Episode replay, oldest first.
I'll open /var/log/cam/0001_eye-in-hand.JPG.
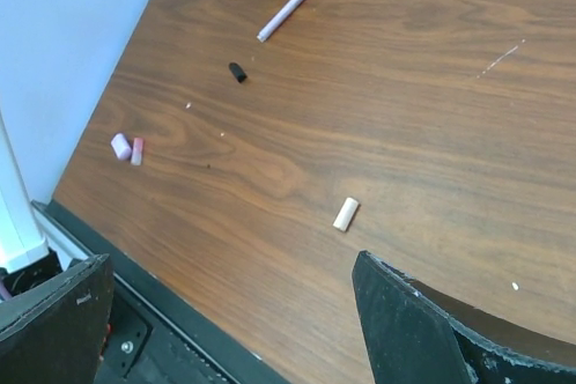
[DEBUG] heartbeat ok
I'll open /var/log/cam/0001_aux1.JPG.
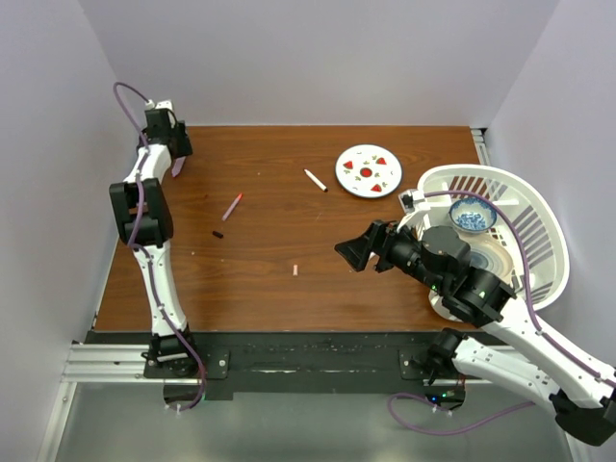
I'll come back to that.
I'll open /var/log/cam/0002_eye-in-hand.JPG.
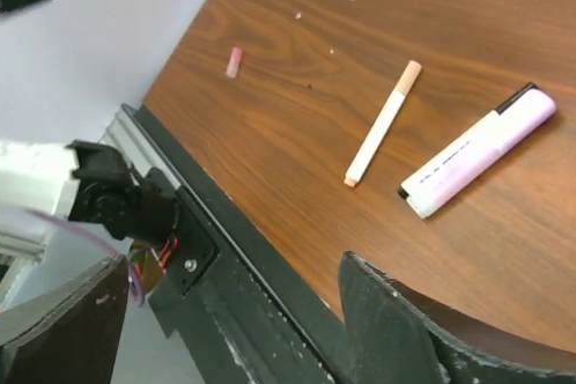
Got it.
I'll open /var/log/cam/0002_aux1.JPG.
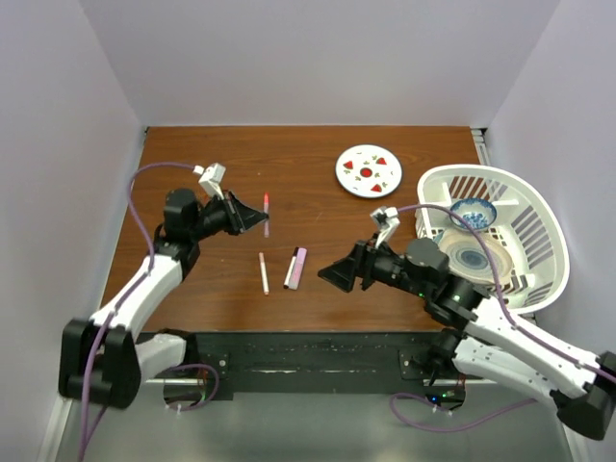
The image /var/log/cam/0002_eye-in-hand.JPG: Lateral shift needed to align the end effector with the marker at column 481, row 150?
right 17.9cm

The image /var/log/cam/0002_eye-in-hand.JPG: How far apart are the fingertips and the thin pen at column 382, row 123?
approximately 30.0cm

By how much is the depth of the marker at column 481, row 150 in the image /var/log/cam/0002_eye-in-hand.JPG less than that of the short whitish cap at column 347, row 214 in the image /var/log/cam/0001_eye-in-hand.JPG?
9.1cm

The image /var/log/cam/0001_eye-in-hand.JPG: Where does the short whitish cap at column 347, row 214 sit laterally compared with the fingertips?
right 10.4cm

